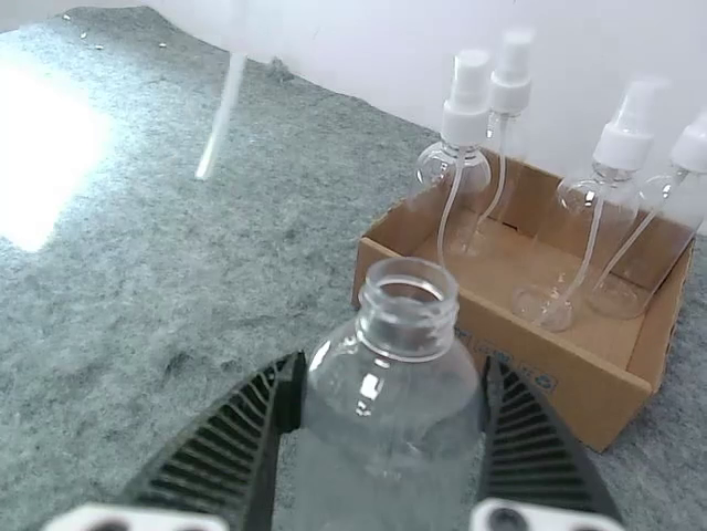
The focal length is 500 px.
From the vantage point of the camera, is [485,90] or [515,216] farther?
[515,216]

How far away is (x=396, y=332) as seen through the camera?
0.366 ft

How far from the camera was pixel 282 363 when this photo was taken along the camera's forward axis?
0.402 ft

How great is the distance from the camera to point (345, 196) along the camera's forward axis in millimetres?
405

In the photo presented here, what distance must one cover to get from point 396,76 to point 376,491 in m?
0.47

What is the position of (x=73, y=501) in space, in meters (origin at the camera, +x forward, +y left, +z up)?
(0.206, 0.121, -0.097)

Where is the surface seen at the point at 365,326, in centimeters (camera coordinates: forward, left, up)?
(11.6, 0.0, -1.4)

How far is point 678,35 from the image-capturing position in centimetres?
36.7

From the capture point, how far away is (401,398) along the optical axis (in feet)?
0.36

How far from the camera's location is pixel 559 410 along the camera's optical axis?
24.5cm

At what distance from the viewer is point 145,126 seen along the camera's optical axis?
45.0cm

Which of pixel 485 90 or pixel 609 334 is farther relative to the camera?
pixel 609 334

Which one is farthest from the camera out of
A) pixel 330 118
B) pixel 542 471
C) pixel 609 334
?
pixel 330 118

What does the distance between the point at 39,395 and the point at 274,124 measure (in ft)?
1.05

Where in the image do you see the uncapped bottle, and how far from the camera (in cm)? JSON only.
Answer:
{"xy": [396, 365], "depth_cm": 11.3}

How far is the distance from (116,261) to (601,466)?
11.77 inches

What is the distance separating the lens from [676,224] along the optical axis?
0.30 meters

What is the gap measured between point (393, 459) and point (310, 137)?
0.40 meters
